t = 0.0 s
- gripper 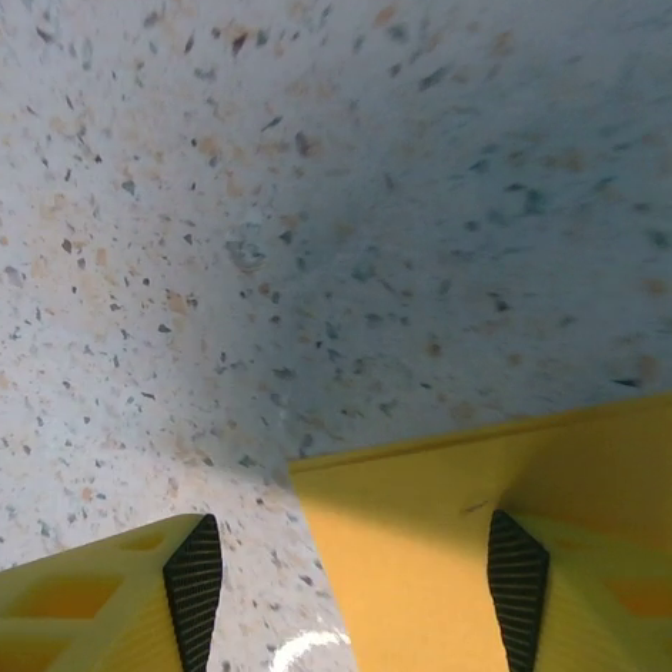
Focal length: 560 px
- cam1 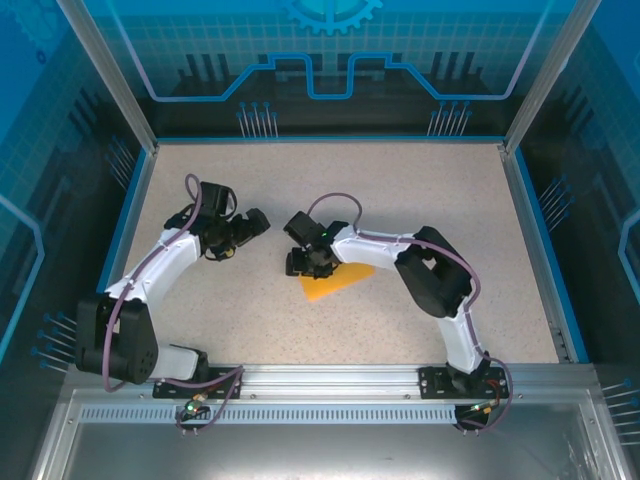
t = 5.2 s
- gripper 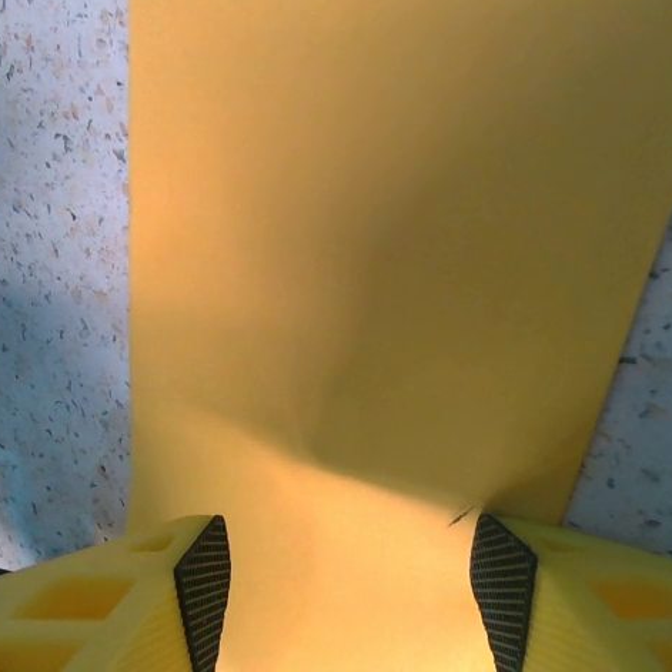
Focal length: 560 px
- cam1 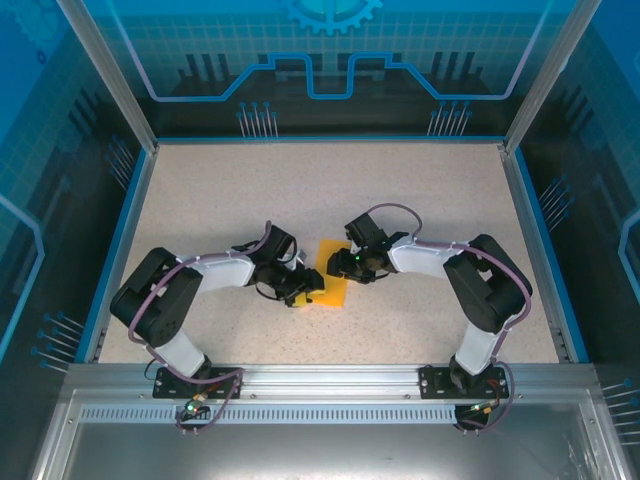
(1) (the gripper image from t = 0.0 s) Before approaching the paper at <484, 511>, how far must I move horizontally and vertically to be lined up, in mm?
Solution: right by 22, up by 4
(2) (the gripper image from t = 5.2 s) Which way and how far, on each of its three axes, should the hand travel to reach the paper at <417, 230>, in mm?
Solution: right by 9, up by 49, forward by 14
